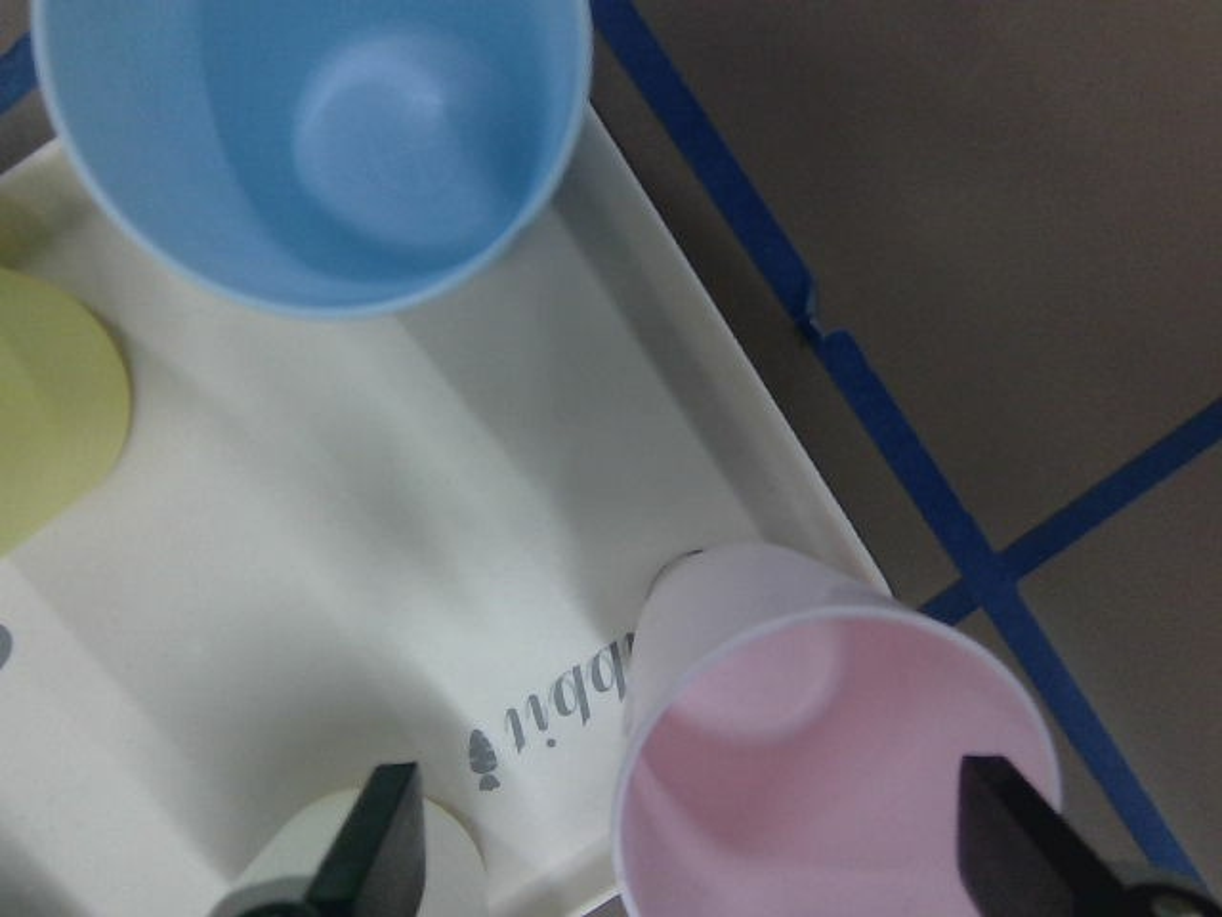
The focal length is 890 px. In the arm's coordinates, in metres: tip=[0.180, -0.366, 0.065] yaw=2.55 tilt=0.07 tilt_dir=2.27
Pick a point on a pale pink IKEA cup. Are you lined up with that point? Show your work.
Pale pink IKEA cup: pixel (808, 715)
Going straight down, the gripper lands at: (648, 649)
Error right in the picture ≈ 0.042 m
Error up in the picture ≈ -0.019 m
Picture right, in the arm's axes = (cos(yaw), sin(yaw)) = (cos(2.55), sin(2.55)) = (-0.830, 0.558)
Picture up, in the arm's axes = (-sin(yaw), cos(yaw)) = (-0.558, -0.830)
Move = error right × picture right + error up × picture up = 0.042 × (-0.830, 0.558) + (-0.019) × (-0.558, -0.830) = (-0.024, 0.039) m
New position = tip + move = (0.180, -0.366) + (-0.024, 0.039) = (0.156, -0.327) m
Length of the move = √((-0.024)² + 0.039²) = 0.046 m
Lined up (within 0.02 m)? 0.046 ≥ 0.02, so no
